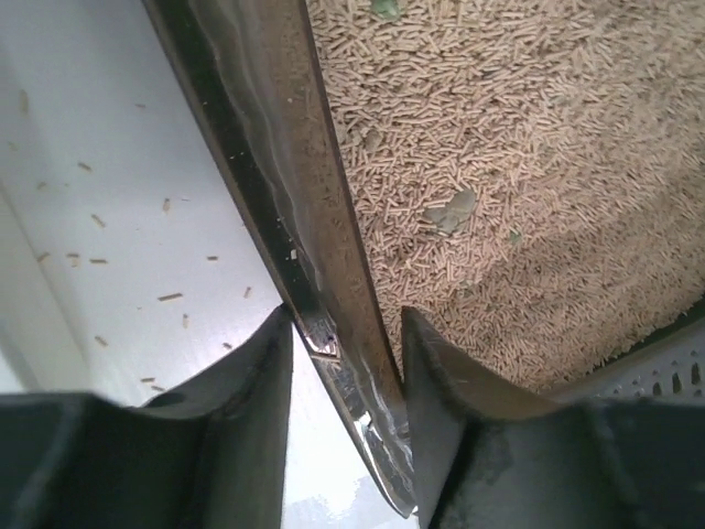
<question>How far into the scene is point (115,142), counting from the camera?</question>
<answer>16.2 centimeters</answer>
<question>which is nearer, point (404,153) or the wall at (344,332)</question>
<answer>the wall at (344,332)</answer>
<question>the depth at point (445,122)?</question>
<answer>18.6 centimeters</answer>
<question>What distance separates point (509,211) from the camera?</question>
<answer>20.7 centimeters</answer>
<question>Is the camera more than 12 centimeters away from point (107,282)? Reply YES or NO.</question>
<answer>YES</answer>
<question>Distance of point (607,151) from the lens?</question>
<answer>20.9 centimeters</answer>
